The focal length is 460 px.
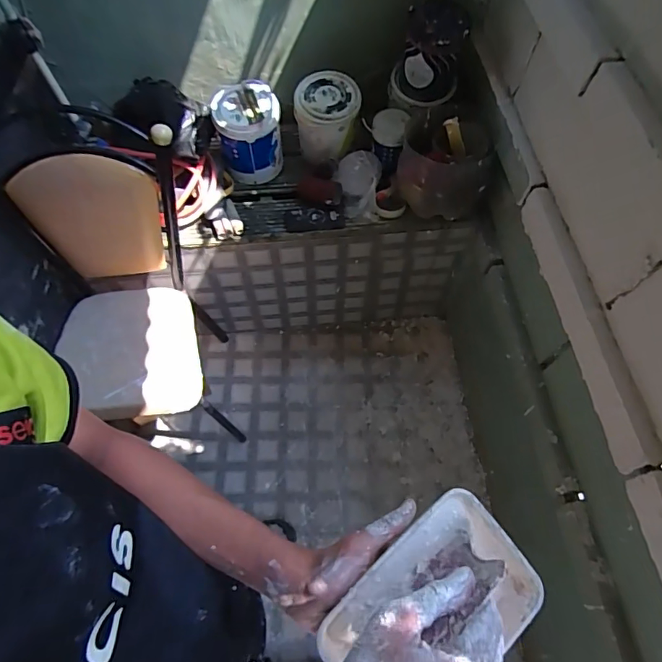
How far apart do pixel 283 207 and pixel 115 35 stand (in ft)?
1.882

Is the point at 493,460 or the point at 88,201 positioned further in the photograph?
the point at 493,460

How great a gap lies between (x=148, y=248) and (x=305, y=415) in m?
0.775

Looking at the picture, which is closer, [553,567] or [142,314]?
[553,567]

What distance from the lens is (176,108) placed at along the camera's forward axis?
122.4cm

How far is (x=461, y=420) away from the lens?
5.219ft

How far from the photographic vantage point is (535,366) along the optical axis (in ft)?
3.656

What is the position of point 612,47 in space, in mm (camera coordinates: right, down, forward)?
(472, -476, 772)

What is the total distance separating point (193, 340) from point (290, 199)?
48.8 cm

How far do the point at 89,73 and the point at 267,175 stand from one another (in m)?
0.518

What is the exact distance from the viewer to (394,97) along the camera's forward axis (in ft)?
4.214

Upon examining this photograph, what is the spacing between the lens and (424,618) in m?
0.290

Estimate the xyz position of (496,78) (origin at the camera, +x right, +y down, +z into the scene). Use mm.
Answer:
(414, -634, 1155)

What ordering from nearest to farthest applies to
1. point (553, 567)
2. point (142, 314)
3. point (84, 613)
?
point (84, 613) → point (553, 567) → point (142, 314)

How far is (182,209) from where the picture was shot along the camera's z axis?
4.264 feet

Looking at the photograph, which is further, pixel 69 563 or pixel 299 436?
pixel 299 436

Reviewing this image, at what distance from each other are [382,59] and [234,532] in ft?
4.263

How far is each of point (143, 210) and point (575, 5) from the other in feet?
3.163

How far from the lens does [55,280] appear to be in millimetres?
1235

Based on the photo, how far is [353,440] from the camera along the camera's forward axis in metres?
1.566

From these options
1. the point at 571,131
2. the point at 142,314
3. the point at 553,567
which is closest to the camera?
the point at 571,131

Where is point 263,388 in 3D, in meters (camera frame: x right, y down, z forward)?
(-0.241, 0.205, 1.640)

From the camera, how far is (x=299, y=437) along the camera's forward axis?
1559 millimetres
